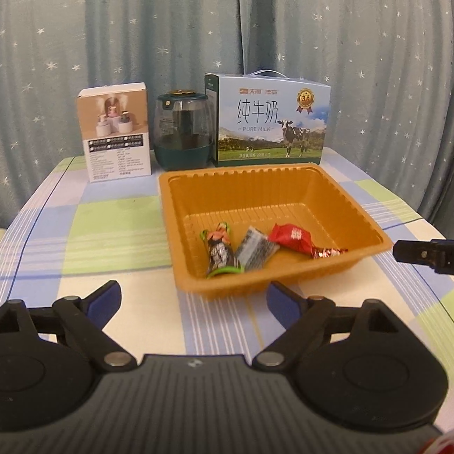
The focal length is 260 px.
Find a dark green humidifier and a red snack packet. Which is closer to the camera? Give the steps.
Dark green humidifier: pixel (184, 144), depth: about 49.2 cm
Red snack packet: pixel (287, 235), depth: about 32.5 cm
Compare the depths: 32.5 < 49.2
Closer to the camera: red snack packet
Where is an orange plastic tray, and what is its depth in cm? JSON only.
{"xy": [258, 196], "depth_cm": 40.8}
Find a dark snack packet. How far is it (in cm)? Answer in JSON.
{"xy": [223, 262], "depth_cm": 28.4}
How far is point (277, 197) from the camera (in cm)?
41.5
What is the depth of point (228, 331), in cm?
24.8
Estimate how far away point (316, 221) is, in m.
0.390
